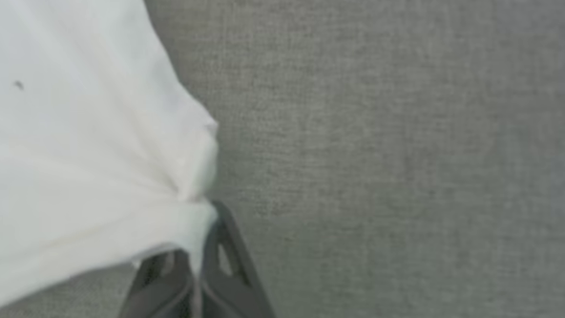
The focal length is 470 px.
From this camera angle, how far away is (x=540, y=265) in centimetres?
15.5

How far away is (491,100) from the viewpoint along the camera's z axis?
158 mm

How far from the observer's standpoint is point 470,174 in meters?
0.153

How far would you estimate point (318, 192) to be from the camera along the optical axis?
13.8cm

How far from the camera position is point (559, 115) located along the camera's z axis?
0.537ft

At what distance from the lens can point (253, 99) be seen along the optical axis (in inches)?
5.64

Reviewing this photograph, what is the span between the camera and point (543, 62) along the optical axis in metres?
0.163
